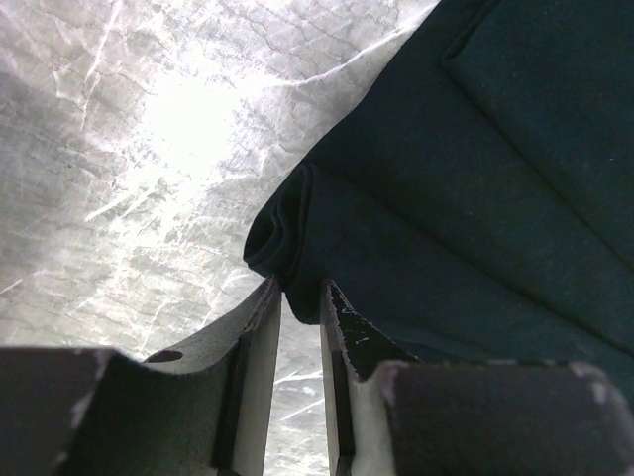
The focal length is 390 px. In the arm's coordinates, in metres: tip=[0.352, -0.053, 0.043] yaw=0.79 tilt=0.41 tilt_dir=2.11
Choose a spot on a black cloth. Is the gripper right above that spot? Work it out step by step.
Black cloth: at (466, 205)
Going straight down, the gripper lands at: (298, 267)
Gap right in the image ~ 0.074 m
Gap up in the image ~ 0.021 m
Image right, in the arm's axes = (cos(yaw), sin(yaw)) = (cos(0.79), sin(0.79)) = (0.704, 0.710)
Image up, in the arm's axes = (-sin(yaw), cos(yaw)) = (-0.710, 0.704)
Move = gap right * image right + gap up * image up = 0.074 * (0.704, 0.710) + 0.021 * (-0.710, 0.704) = (0.037, 0.067) m
Target = tip + move = (0.352, -0.053) + (0.037, 0.067) = (0.389, 0.014) m
Distance to move = sqrt(0.037**2 + 0.067**2) = 0.077 m
Lined up (within 0.02 m)? 0.077 >= 0.02, so no
